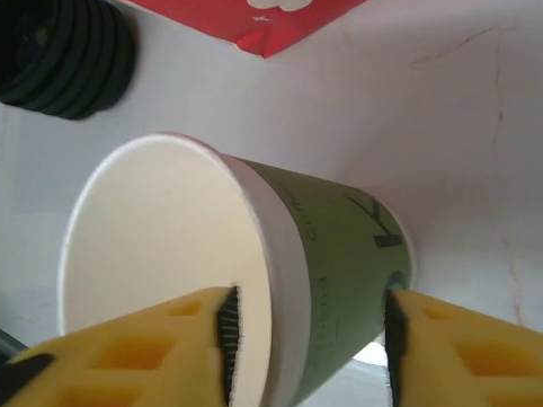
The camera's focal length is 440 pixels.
Suppose someone pokes the green paper cup so it slides left in the picture; does it go away from the centre or toward the centre of the frame? away from the centre
If the robot's rightward approach in the camera view was meant to end in line with the green paper cup, which error did it make, stopped short or overshot? overshot
